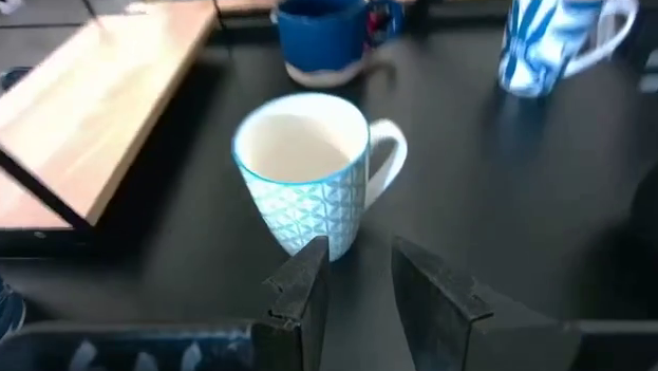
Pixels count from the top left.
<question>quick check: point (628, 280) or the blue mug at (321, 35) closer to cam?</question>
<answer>point (628, 280)</answer>
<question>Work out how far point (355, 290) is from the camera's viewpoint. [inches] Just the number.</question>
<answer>9.8</answer>
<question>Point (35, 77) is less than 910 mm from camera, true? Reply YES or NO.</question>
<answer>YES</answer>
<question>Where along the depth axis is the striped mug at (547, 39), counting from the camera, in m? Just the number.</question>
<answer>0.336</answer>
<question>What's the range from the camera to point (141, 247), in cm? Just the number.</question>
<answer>28.8</answer>
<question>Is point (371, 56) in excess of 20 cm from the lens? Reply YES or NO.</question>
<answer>YES</answer>
